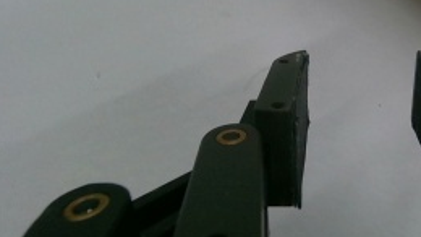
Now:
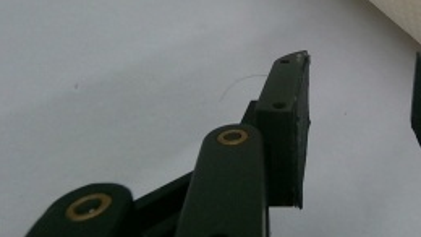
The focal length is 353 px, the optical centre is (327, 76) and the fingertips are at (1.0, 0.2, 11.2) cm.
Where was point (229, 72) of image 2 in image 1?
[254, 61]
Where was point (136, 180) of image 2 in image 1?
[144, 176]
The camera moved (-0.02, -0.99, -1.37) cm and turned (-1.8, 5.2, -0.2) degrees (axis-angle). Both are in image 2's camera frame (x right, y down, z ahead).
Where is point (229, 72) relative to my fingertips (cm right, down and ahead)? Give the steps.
In image 1: (254, 61)
Lens distortion: small
Corrected for the turn = (254, 61) rotated by (1.8, -5.2, 0.2) degrees = (220, 49)
Shift in y = 49 − 72 = -23 px
Pixels from centre = 49 − 76 = -27 px
Depth = (focal length × move down − pixels from centre × move ahead) ÷ shift = (353 × (-0.99) − (-27) × (-1.37)) ÷ (-23) = (-349.47 − 36.99) ÷ (-23) = -386.46 ÷ (-23) = 16.8 cm
Right of the camera = (x − centre x) × depth ÷ focal length = (229 − 327) × 16.8 ÷ 353 = -4.7 cm
Down from the camera = (y − centre y) × depth ÷ focal length = (72 − 76) × 16.8 ÷ 353 = -0.2 cm
Offset = (right, down, depth) − fingertips = (-4.7, -0.2, 16.8) − (1.0, 0.2, 11.2) = (-5.7, -0.4, 5.6) cm
Is that point where the fingertips would close? no
